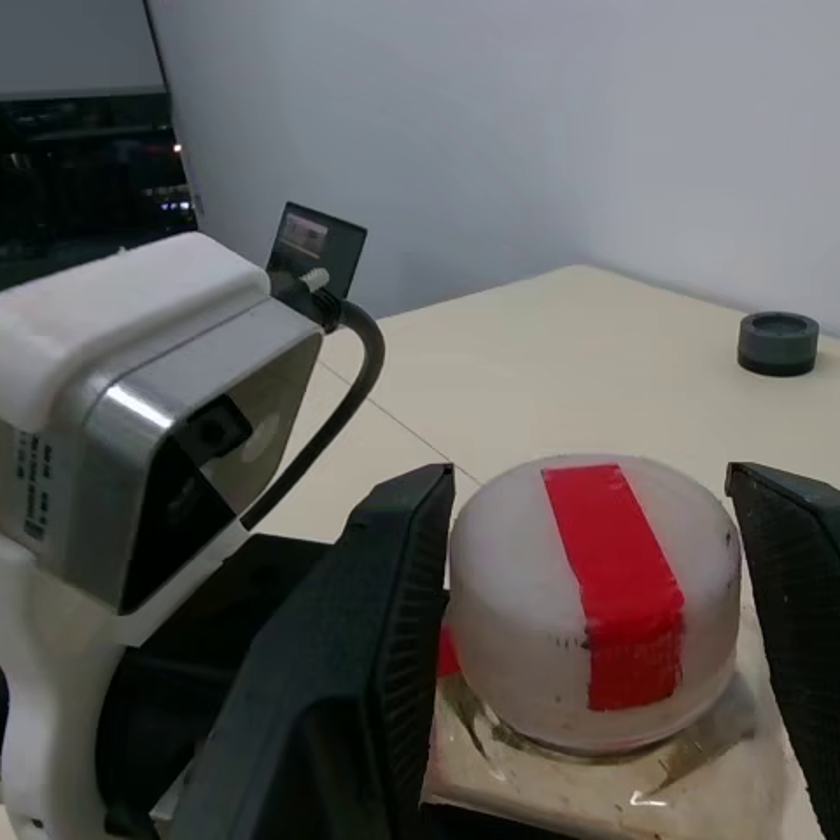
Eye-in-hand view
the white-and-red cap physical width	36 millimetres.
